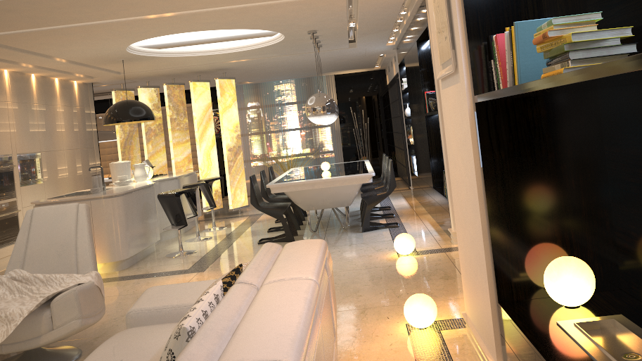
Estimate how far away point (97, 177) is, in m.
7.534
